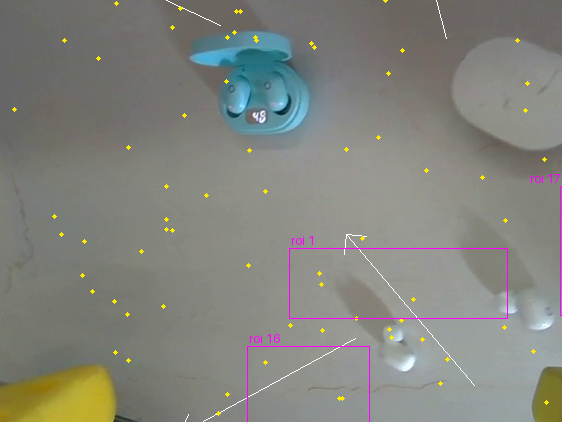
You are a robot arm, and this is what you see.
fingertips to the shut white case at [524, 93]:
6.1 in.
